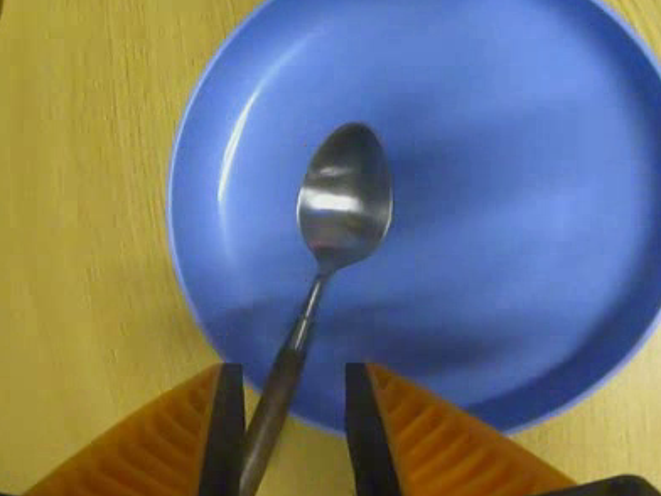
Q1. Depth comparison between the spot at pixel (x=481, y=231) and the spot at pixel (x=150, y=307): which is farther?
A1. the spot at pixel (x=150, y=307)

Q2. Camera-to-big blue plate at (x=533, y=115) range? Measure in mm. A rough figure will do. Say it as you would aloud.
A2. one hundred eighty-eight millimetres

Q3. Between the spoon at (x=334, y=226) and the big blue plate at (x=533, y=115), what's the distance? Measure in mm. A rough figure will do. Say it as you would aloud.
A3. ninety millimetres

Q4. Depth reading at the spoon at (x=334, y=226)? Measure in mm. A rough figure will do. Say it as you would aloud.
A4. two hundred fifteen millimetres

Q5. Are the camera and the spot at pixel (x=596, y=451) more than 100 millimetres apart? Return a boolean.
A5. true

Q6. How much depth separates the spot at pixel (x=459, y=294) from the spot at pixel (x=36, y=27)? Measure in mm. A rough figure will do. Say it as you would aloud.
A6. one hundred eighteen millimetres

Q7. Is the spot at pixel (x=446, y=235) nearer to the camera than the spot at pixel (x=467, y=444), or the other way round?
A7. the spot at pixel (x=467, y=444)

